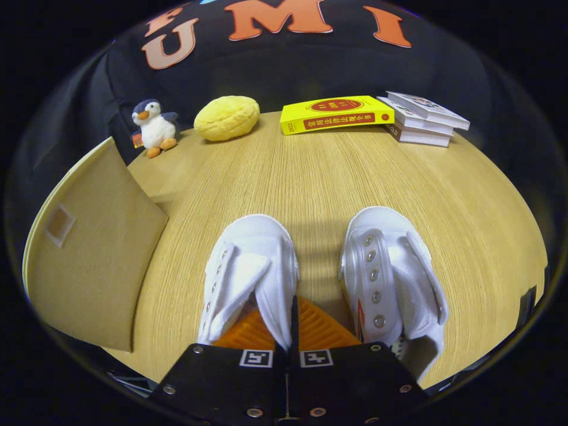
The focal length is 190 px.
nearer the camera, point (164, 327) or point (290, 89): point (164, 327)
nearer the camera, point (360, 146) or point (145, 173): point (360, 146)
nearer the camera, point (299, 322) or point (271, 123): point (299, 322)
distance camera to point (160, 142) (millimetres): 484
straight-line distance point (145, 173) to point (290, 89) (millimetres): 563
